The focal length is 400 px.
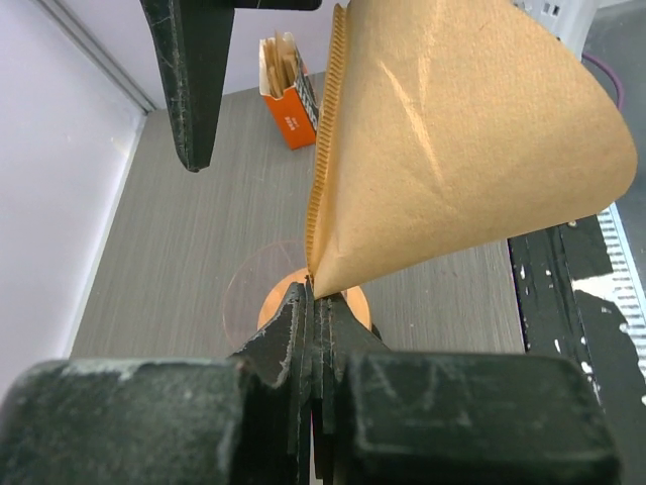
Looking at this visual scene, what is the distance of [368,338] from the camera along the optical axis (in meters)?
0.092

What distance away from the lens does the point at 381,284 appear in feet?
1.797

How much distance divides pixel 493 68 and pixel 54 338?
0.793 meters

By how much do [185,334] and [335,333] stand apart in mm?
574

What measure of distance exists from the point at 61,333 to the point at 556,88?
80.6 centimetres

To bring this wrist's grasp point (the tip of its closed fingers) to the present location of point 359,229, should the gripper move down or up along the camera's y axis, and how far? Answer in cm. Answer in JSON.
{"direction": "up", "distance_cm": 2.2}

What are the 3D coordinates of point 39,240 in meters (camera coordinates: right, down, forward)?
(-0.484, -0.006, 0.668)

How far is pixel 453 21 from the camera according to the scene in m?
0.097

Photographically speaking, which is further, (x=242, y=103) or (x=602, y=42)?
(x=242, y=103)

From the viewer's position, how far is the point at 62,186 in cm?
71.6

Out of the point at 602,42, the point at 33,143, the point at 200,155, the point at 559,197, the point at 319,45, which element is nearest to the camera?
the point at 559,197

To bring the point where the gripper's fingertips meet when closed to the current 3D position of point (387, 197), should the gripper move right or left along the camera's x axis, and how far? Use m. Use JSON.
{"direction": "right", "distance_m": 0.021}

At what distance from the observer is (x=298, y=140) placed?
2.265 ft

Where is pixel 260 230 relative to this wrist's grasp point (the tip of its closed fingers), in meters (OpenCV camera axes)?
(-0.100, -0.041, 0.504)

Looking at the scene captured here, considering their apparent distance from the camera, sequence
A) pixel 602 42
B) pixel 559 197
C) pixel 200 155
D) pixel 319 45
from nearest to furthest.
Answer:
pixel 559 197
pixel 200 155
pixel 602 42
pixel 319 45

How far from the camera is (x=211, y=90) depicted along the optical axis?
5.51 inches

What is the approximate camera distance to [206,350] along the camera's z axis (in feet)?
1.928

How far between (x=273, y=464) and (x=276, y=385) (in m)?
0.015

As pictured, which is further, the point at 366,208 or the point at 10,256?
the point at 10,256

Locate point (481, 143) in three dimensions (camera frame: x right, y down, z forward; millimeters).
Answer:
(41, -26, 101)

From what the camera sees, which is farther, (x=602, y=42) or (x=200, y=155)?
(x=602, y=42)

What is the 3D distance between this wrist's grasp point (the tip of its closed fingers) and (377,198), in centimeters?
5.3

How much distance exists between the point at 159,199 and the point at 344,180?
729mm

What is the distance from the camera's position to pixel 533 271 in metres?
0.490

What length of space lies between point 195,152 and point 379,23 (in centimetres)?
6.9

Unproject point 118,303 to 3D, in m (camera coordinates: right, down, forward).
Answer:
(-0.356, 0.102, 0.683)

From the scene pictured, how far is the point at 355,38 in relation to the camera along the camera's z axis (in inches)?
4.47
